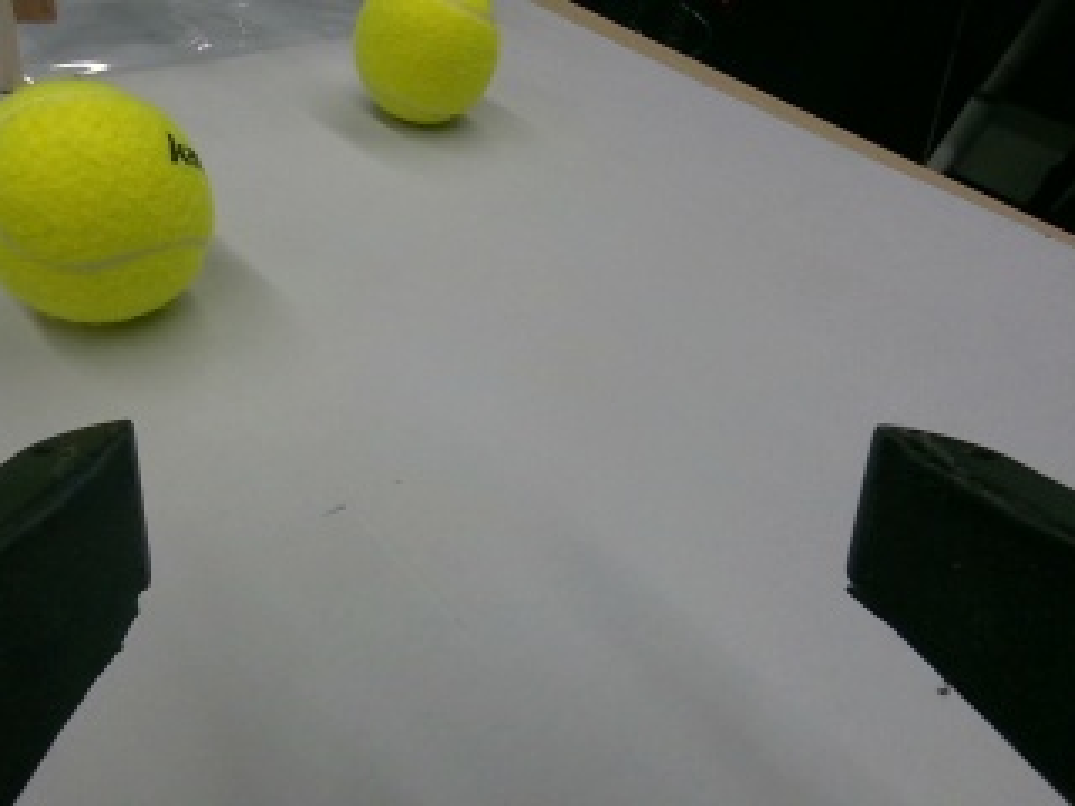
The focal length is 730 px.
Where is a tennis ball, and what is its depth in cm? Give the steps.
Position in the image: (82, 183)
Endpoints: (82, 82), (82, 320)
Size in pixels = 320 - 82 = 238 px
Real size: about 6.2 cm
Depth = focal length * real size / size in pixels = 730 * 6.2 / 238 = 19.0 cm
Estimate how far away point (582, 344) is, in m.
0.252
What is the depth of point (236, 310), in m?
0.237
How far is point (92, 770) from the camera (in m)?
0.138
